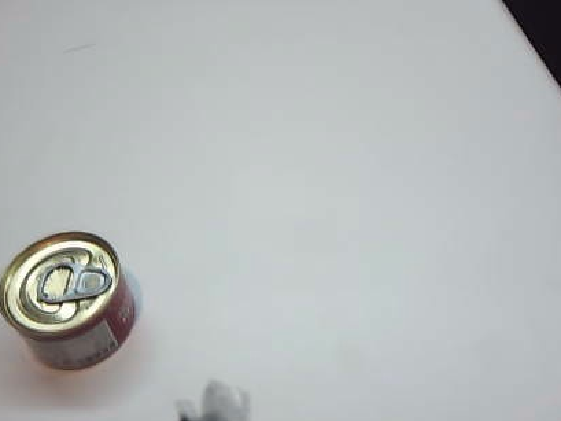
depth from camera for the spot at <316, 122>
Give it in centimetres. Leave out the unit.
39.0
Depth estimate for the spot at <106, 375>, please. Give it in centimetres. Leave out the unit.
29.0
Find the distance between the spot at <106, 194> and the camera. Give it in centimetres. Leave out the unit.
36.0
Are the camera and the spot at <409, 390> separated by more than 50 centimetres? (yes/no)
No
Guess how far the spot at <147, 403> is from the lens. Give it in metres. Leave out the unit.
0.281
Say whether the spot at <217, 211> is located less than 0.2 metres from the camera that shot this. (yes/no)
No
